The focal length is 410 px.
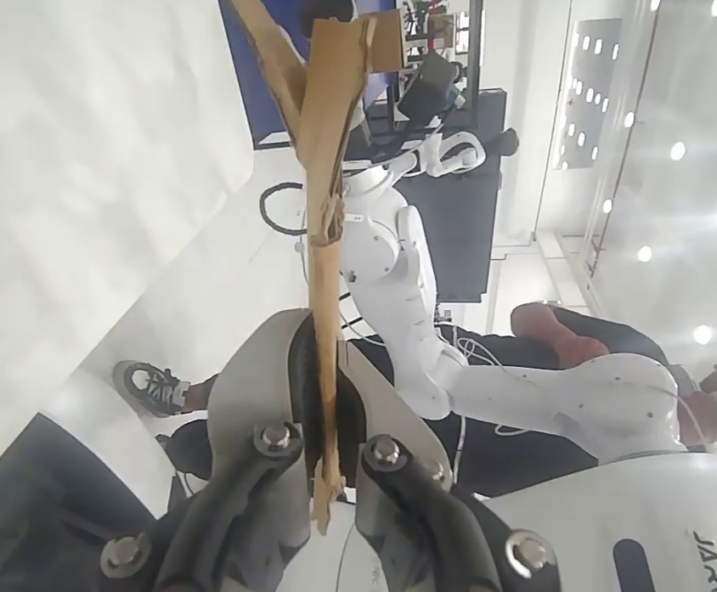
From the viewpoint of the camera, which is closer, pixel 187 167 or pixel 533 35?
pixel 187 167

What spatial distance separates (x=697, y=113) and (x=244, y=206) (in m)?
5.634

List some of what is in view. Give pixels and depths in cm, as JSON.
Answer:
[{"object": "carton", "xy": [323, 182], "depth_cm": 10.4}]

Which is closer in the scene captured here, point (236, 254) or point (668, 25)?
point (236, 254)

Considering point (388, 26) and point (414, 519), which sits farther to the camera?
point (388, 26)

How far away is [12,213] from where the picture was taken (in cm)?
25.1

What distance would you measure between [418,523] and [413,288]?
0.462 m

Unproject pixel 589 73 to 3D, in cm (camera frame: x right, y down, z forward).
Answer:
(323.7, -311.7, 613.5)

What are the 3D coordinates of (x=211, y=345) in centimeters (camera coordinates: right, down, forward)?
(-62.7, 20.8, 169.5)

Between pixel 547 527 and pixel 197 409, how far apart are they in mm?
1181

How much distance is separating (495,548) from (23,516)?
2.816 feet

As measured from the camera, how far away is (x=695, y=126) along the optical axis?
501.6cm

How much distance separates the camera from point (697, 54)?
16.147 ft

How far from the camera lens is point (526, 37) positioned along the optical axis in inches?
236.38

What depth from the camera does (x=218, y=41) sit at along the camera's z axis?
20.87 inches

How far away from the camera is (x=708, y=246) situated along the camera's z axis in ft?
15.784

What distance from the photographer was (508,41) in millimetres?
6056

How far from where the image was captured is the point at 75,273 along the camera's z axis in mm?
297
